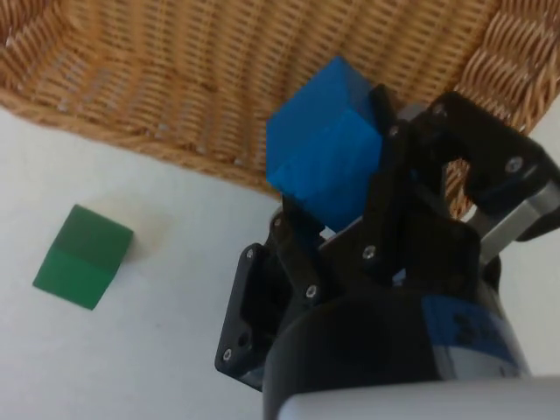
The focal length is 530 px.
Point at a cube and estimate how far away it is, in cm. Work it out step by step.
Location: (80, 266)
Edges: (65, 298), (103, 217)
Size in the image = √((103 − 65)² + (298 − 217)²) = 89 px
True size ≈ 6.8 cm
Depth = focal length × true size ÷ size in the image = 530 × 6.8 ÷ 89 = 40.5 cm
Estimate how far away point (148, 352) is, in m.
0.531
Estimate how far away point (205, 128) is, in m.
0.319
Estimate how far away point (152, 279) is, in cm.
46.5
